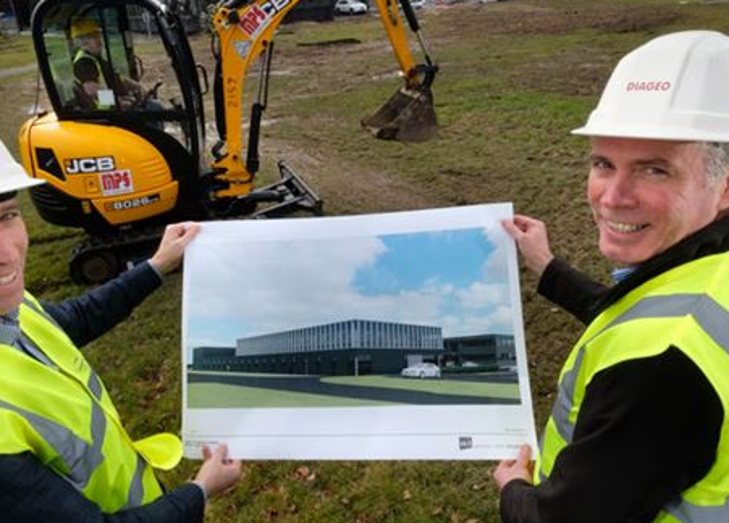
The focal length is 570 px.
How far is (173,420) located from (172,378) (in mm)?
588

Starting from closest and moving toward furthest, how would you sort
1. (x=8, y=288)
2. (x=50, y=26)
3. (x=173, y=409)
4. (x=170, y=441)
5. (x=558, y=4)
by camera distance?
(x=8, y=288)
(x=170, y=441)
(x=173, y=409)
(x=50, y=26)
(x=558, y=4)

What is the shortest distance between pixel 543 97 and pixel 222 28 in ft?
29.5

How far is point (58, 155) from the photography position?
19.6ft

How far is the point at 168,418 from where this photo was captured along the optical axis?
4.65m

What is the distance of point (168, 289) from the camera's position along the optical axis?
6505mm

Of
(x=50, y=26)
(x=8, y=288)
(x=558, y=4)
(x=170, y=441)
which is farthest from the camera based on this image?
(x=558, y=4)

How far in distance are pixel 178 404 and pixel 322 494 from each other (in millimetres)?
1603

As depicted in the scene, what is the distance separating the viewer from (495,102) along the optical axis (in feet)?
45.1

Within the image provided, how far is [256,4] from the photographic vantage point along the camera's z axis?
702 centimetres

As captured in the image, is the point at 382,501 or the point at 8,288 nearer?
the point at 8,288

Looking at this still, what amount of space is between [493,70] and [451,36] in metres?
11.9

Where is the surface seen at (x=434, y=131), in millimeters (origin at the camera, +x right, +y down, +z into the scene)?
(1061, -2006, 9022)

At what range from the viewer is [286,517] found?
3.73 metres

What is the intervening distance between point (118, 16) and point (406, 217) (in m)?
5.16

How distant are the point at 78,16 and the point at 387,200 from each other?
468 cm

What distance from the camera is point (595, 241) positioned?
6.81m

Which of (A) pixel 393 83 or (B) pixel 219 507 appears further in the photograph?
(A) pixel 393 83

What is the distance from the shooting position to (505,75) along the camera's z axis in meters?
17.2

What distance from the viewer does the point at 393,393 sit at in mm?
2274

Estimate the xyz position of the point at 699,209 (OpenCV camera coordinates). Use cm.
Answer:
(80, -12, 143)

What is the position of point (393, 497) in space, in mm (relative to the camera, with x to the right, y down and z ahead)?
(191, 1596, 3832)
